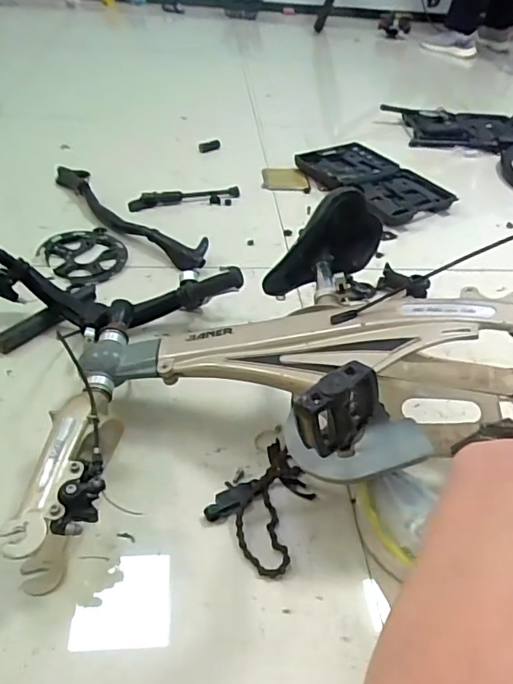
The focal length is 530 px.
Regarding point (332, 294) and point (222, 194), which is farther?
point (222, 194)

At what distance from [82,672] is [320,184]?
121.1cm

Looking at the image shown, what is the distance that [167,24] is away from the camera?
244.4 centimetres

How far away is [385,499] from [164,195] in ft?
2.895

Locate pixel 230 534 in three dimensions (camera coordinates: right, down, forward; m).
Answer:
(-0.032, 0.237, 0.657)

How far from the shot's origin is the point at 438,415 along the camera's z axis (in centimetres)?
84.3

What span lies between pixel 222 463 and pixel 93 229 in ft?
2.136

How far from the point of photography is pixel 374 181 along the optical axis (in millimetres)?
1411

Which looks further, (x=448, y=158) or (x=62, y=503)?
(x=448, y=158)

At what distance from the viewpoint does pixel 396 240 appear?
4.146ft

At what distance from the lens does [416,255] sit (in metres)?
1.267

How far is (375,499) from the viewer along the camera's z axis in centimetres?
63.7

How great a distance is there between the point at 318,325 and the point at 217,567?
316 mm

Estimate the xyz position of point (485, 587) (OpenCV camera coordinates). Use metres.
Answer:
(0.034, 0.037, 0.080)

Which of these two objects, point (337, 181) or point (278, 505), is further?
point (337, 181)

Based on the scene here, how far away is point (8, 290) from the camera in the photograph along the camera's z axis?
0.904m

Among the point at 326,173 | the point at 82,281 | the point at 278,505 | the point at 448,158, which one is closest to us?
the point at 278,505

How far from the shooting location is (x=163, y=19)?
8.203 feet

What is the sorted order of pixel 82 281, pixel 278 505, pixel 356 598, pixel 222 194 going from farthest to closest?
pixel 222 194 > pixel 82 281 > pixel 278 505 > pixel 356 598

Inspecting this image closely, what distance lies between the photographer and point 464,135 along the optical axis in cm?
174.2

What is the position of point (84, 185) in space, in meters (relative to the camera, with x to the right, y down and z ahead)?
(-0.404, -0.368, 1.250)

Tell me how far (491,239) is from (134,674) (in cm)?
121.9

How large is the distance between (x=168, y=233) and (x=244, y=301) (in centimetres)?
24.4
